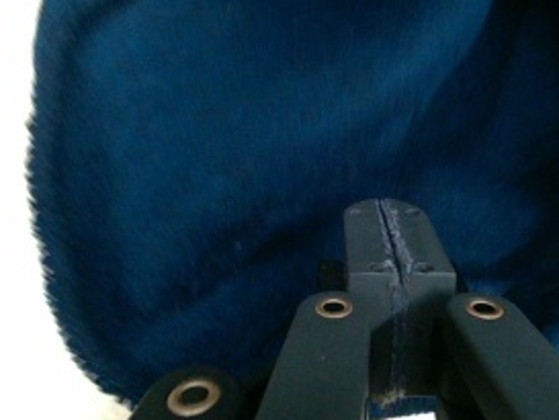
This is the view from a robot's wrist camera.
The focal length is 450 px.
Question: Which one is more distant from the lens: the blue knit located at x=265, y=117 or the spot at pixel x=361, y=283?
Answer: The blue knit located at x=265, y=117.

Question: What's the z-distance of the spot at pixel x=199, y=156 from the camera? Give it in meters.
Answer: 0.130 m.

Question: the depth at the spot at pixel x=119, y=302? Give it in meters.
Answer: 0.124 m.

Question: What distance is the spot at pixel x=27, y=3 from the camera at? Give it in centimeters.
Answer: 15.3 cm.

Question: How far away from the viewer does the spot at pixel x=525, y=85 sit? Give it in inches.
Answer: 5.0 in.

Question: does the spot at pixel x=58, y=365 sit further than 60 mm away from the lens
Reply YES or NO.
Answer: YES.

